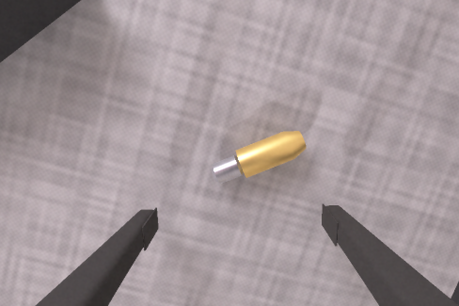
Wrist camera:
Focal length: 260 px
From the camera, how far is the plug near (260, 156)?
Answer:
around 11.7 cm
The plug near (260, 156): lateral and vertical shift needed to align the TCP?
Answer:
0.9 cm right, 2.8 cm up
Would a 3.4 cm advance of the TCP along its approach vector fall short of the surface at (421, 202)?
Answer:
no
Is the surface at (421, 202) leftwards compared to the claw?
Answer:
no
